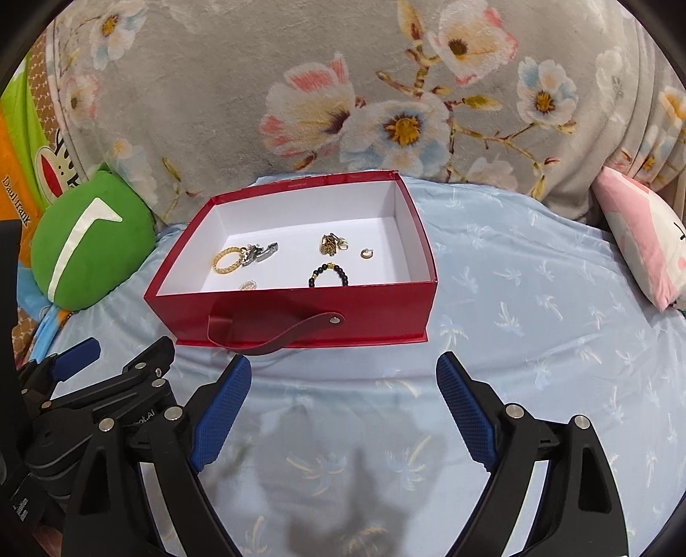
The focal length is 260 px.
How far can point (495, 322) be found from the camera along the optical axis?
29.0 centimetres

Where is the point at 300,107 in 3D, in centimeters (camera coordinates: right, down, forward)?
(-7.5, -30.7, 37.4)

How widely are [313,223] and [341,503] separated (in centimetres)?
41.4

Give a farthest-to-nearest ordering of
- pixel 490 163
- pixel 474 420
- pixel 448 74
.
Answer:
pixel 490 163, pixel 448 74, pixel 474 420

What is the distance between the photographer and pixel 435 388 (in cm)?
22.9

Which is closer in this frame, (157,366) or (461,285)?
(157,366)

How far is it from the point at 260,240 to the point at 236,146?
19.8 centimetres

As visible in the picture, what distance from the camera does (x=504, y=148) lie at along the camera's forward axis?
410 mm

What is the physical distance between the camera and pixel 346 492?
17.1 cm

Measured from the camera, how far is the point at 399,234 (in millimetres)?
411

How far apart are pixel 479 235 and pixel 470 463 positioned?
1.153 feet

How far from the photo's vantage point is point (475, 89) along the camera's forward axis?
328 mm

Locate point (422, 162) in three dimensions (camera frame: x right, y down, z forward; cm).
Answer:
(15.3, -24.9, 46.9)

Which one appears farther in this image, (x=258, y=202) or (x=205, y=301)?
(x=258, y=202)

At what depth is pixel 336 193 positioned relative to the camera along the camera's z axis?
41.3 cm

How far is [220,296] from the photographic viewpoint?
0.782 ft

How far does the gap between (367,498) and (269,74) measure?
0.56 m
